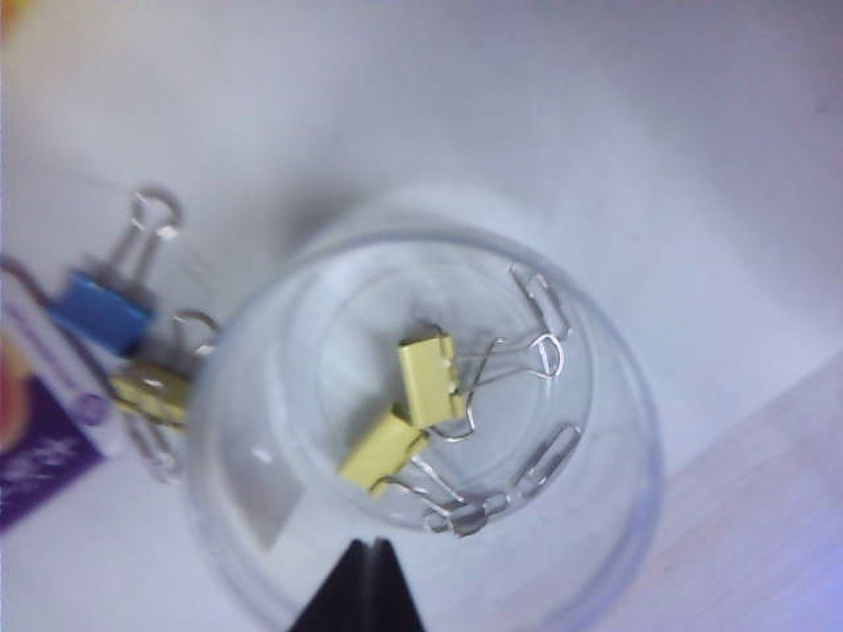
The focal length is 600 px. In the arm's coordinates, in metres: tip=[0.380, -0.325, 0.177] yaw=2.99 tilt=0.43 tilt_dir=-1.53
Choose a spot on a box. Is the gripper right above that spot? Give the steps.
Box: pixel (435, 435)
Where the gripper would land: (425, 422)
Gap right in the image ~ 0.002 m
Gap up in the image ~ -0.007 m
Image right, in the arm's axes = (cos(yaw), sin(yaw)) = (cos(2.99), sin(2.99)) = (-0.989, 0.151)
Image up, in the arm's axes = (-sin(yaw), cos(yaw)) = (-0.151, -0.989)
Move = gap right * image right + gap up * image up = 0.002 * (-0.989, 0.151) + (-0.007) * (-0.151, -0.989) = (-0.001, 0.007) m
Goal = tip + move = (0.380, -0.325) + (-0.001, 0.007) = (0.379, -0.318) m
Length of the move = sqrt((-0.001)**2 + 0.007**2) = 0.007 m
Lined up (within 0.02 m)? 0.007 < 0.02, so yes
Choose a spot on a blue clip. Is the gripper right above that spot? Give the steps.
Blue clip: pixel (109, 304)
Where the gripper would land: (425, 422)
Gap right in the image ~ -0.095 m
Gap up in the image ~ 0.032 m
Image right, in the arm's axes = (cos(yaw), sin(yaw)) = (cos(2.99), sin(2.99)) = (-0.989, 0.151)
Image up, in the arm's axes = (-sin(yaw), cos(yaw)) = (-0.151, -0.989)
Move = gap right * image right + gap up * image up = -0.095 * (-0.989, 0.151) + 0.032 * (-0.151, -0.989) = (0.089, -0.046) m
Goal = tip + move = (0.380, -0.325) + (0.089, -0.046) = (0.469, -0.371) m
Length of the move = sqrt(0.089**2 + (-0.046)**2) = 0.100 m
Lined up (within 0.02 m)? 0.100 >= 0.02, so no
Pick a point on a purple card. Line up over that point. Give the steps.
Purple card: pixel (38, 435)
Where the gripper would land: (425, 422)
Gap right in the image ~ -0.123 m
Gap up in the image ~ -0.011 m
Image right, in the arm's axes = (cos(yaw), sin(yaw)) = (cos(2.99), sin(2.99)) = (-0.989, 0.151)
Image up, in the arm's axes = (-sin(yaw), cos(yaw)) = (-0.151, -0.989)
Move = gap right * image right + gap up * image up = -0.123 * (-0.989, 0.151) + (-0.011) * (-0.151, -0.989) = (0.123, -0.008) m
Goal = tip + move = (0.380, -0.325) + (0.123, -0.008) = (0.503, -0.333) m
Length of the move = sqrt(0.123**2 + (-0.008)**2) = 0.123 m
Lined up before the move (within 0.02 m)? 0.123 >= 0.02, so no
